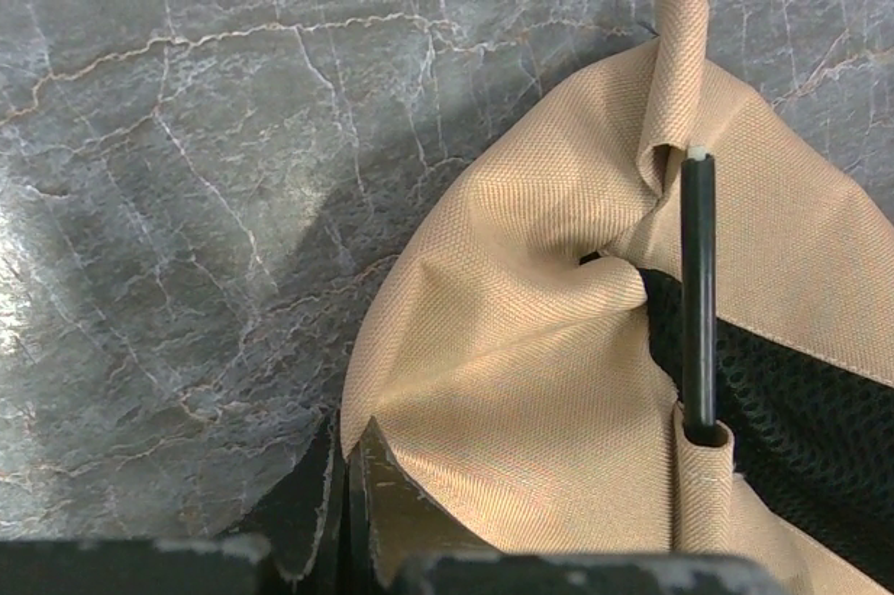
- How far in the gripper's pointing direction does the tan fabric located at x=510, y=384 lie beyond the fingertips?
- 0.9 cm
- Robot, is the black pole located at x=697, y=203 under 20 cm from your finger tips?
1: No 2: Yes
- 2
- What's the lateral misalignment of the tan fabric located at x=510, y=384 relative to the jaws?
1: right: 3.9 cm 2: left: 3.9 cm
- 1
